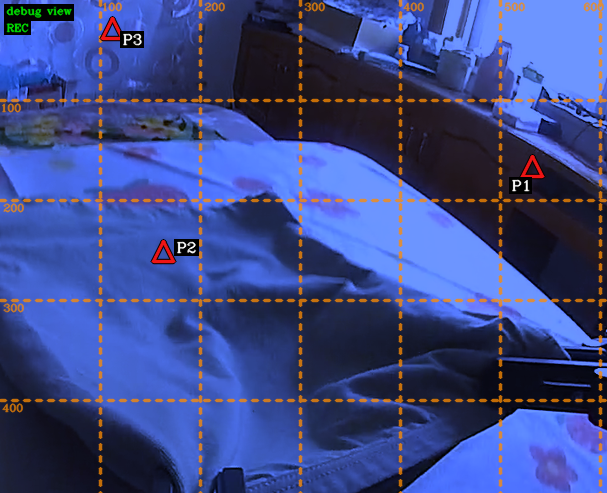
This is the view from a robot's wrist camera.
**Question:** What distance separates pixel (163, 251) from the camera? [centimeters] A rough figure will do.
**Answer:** 27

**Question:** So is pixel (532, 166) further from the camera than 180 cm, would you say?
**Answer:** no

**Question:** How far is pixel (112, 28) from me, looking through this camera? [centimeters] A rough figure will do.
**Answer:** 187

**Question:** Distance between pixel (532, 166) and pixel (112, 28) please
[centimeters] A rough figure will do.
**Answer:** 158

